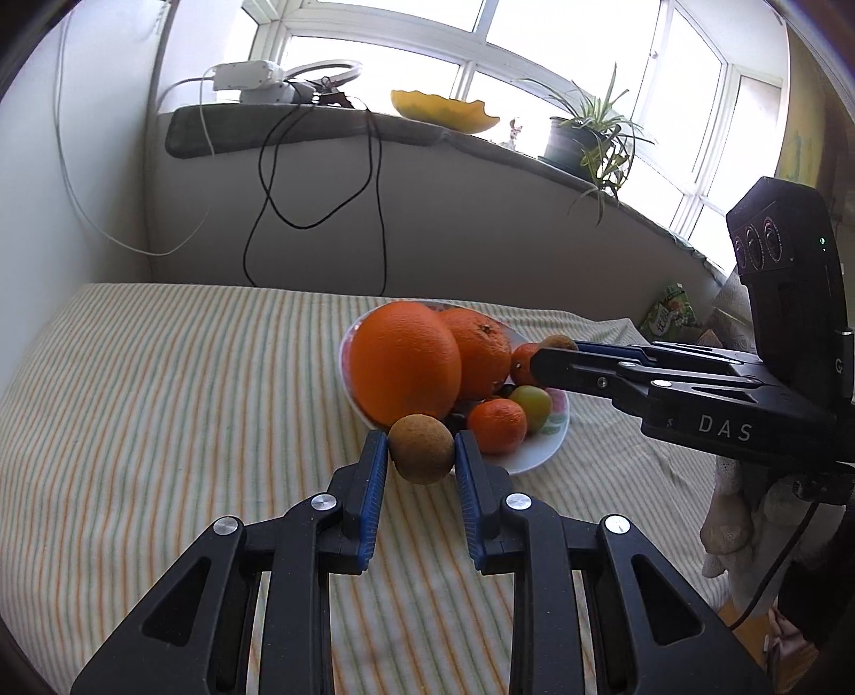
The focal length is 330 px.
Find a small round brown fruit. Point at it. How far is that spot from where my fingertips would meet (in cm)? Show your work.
Where the fingertips would meet: pixel (420, 441), depth ≈ 13.1 cm
Small round brown fruit: pixel (421, 448), depth ≈ 11.1 cm
Ahead = object depth - fingertip depth = 11.1 - 13.1 = -2.0 cm
Right of the fingertips ≈ 0.0 cm
Down from the fingertips ≈ -0.3 cm
Straight-line distance = sqrt(ahead^2 + right^2 + down^2) = sqrt((-2.0)^2 + 0.0^2 + (-0.3)^2) = 2.0 cm
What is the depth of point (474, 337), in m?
0.222
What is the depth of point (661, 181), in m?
1.321
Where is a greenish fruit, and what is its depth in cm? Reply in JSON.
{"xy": [530, 401], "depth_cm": 21.3}
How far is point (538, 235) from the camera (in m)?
0.560
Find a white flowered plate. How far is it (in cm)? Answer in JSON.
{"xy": [540, 455], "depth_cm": 19.6}
